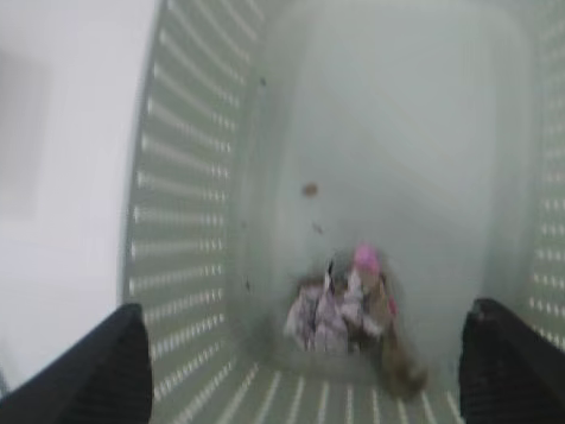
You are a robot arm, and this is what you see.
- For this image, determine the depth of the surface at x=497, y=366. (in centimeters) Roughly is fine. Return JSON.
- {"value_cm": 10}
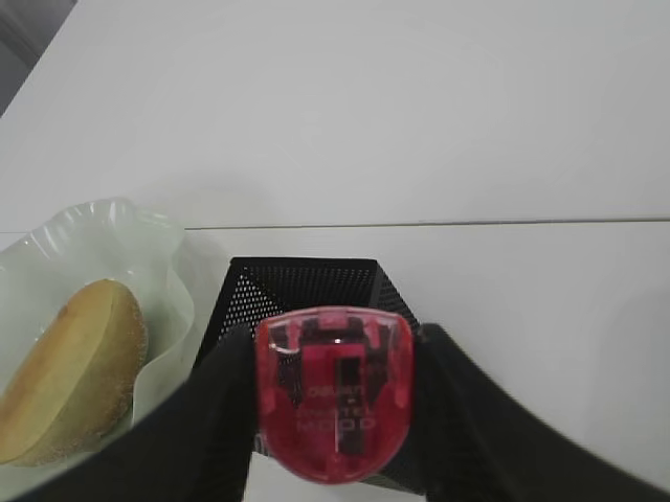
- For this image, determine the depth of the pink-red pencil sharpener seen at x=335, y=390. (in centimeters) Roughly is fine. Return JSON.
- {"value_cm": 11}
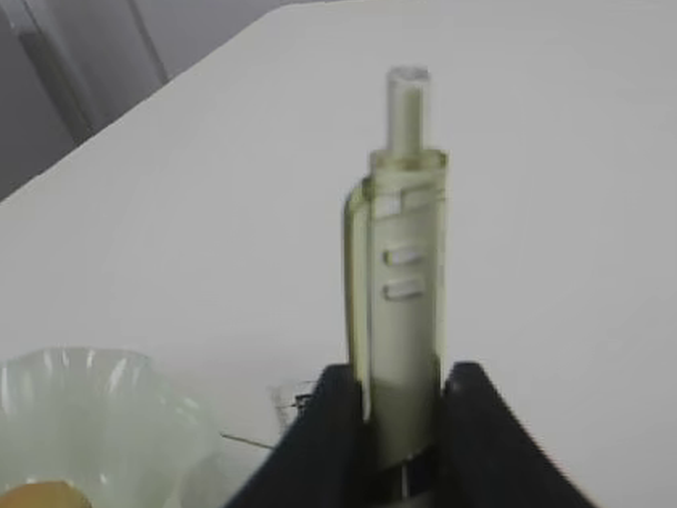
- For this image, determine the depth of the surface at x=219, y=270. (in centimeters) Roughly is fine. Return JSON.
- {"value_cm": 52}
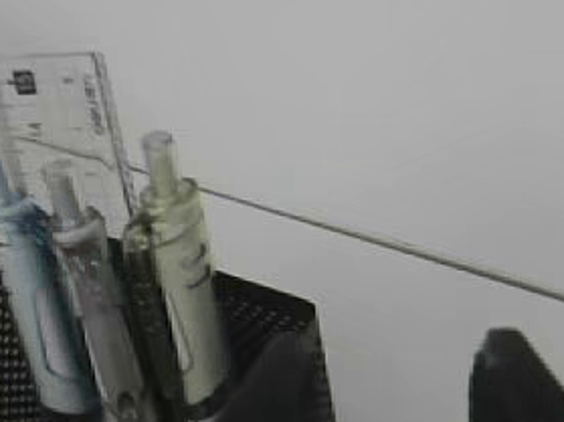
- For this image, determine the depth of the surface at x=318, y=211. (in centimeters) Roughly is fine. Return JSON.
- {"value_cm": 34}
